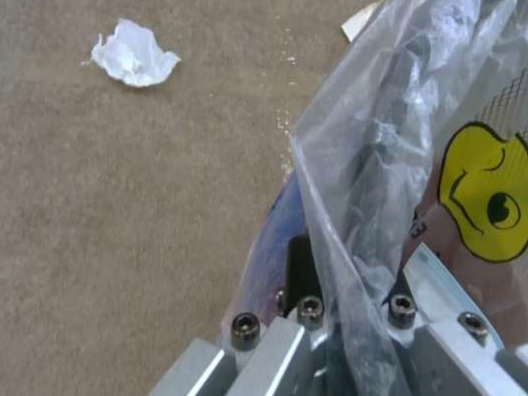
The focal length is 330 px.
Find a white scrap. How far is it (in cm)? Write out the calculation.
Position in the image: (131, 58)
Edge pixels: (113, 78), (153, 34)
Size in the image = √((153 − 113)² + (78 − 34)²) = 59 px
Real size ≈ 8.5 cm
Depth = focal length × real size ÷ size in the image = 330 × 8.5 ÷ 59 = 47.5 cm
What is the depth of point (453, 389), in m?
0.076
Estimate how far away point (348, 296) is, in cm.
9.6
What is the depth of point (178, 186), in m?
0.437
